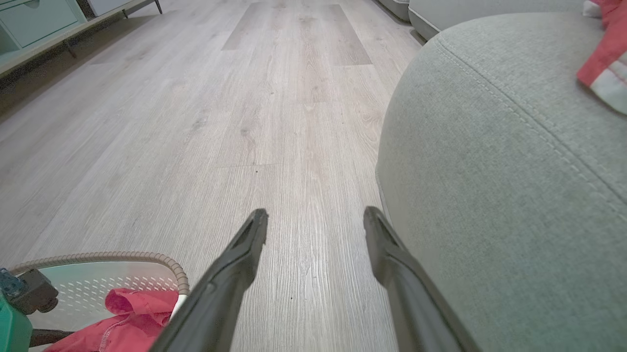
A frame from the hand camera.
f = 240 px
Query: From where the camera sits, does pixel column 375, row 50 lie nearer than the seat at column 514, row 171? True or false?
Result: false
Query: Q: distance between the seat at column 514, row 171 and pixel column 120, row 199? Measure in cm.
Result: 75.4 centimeters
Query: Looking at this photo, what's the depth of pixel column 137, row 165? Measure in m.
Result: 0.688 meters
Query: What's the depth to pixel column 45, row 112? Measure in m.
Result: 0.964 meters
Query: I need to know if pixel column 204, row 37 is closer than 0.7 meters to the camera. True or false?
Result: false
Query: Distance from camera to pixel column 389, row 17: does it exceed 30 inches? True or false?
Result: true
